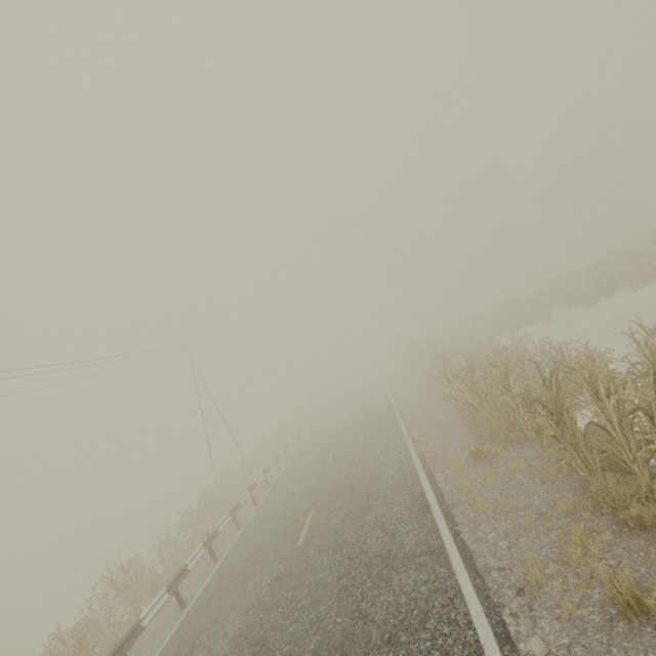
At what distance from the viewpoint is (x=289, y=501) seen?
1233 centimetres

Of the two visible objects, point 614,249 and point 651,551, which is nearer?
point 651,551

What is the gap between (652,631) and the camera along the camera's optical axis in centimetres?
328

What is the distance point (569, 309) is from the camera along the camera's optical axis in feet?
63.1

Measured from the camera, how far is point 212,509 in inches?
670

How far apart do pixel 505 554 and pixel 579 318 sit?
17089 mm

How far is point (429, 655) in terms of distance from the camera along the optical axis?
4047mm

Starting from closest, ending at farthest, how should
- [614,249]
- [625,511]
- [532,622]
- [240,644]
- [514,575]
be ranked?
[532,622] → [625,511] → [514,575] → [240,644] → [614,249]

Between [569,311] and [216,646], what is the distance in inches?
887

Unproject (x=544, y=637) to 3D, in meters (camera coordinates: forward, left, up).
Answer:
(3.75, -2.48, -3.53)

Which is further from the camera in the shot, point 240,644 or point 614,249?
point 614,249

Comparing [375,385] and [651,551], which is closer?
[651,551]

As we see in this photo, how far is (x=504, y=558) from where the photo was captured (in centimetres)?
506

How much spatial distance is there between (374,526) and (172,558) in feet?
36.8

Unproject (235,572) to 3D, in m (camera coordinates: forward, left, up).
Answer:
(9.22, 2.61, -6.87)

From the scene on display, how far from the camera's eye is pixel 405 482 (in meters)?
8.84

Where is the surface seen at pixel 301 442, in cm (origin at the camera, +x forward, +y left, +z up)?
(2391, 191, -833)

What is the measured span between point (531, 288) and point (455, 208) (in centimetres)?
1725

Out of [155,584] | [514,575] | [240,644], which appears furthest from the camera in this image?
[155,584]

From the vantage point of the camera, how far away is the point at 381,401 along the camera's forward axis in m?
21.7
